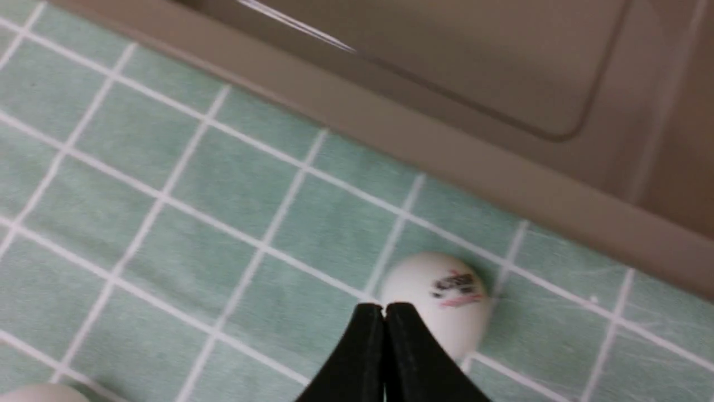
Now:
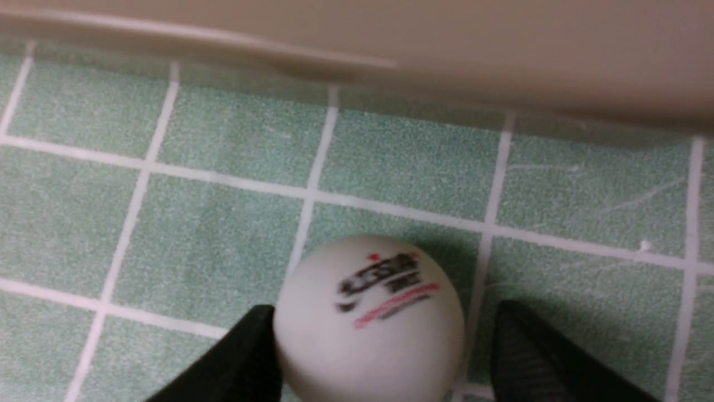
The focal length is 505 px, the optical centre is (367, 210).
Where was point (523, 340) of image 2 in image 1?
on the gripper
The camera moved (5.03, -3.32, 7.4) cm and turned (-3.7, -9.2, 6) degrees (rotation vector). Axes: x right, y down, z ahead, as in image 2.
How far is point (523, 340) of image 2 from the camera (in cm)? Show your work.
Same point in image 1: it moves with the camera, so can't triangulate
Depth ≈ 9.9 cm
